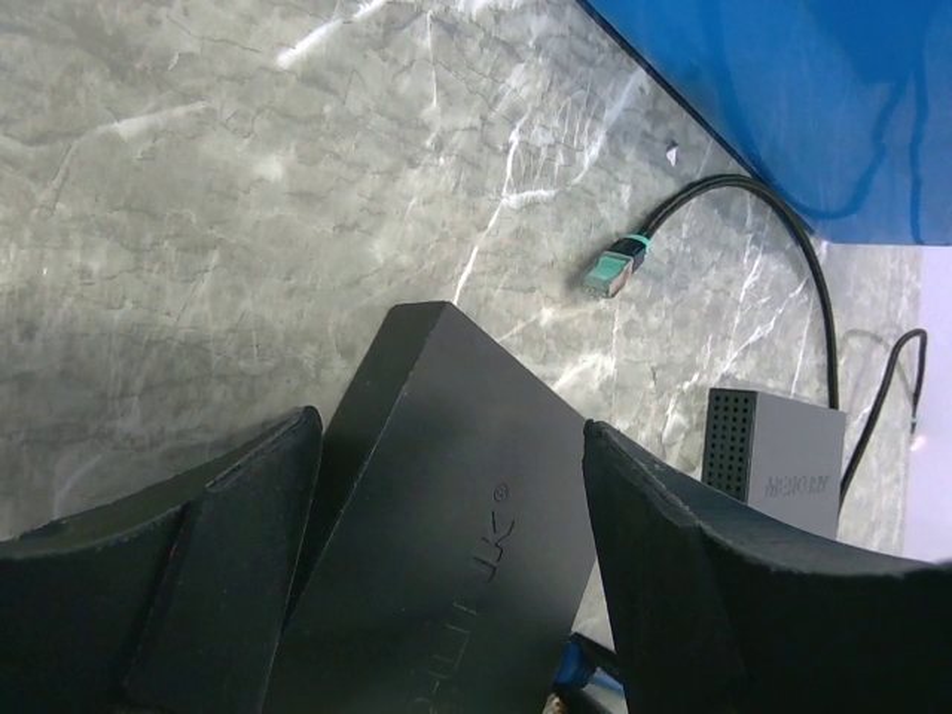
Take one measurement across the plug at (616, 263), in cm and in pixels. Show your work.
True size ≈ 3.0 cm
Endpoints: (593, 292), (640, 236)
Size in the image = √((640 - 593)² + (292 - 236)²) = 73 px
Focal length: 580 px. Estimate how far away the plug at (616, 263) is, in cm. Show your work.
Depth = focal length × true size / size in the image = 580 × 3.0 / 73 = 23.8 cm
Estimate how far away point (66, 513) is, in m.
0.12
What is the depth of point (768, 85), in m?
0.24
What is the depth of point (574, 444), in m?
0.19
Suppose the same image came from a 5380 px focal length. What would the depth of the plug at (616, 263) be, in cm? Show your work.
Depth = focal length × true size / size in the image = 5380 × 3.0 / 73 = 221.1 cm
